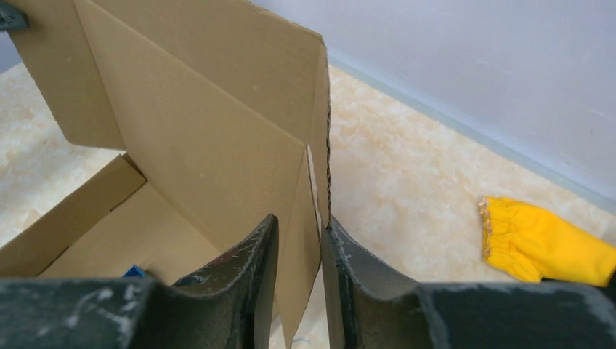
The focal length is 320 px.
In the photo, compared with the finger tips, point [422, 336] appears lower.
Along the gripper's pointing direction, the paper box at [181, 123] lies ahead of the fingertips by 10.3 centimeters.
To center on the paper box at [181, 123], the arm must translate left.
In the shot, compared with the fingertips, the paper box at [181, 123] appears higher.
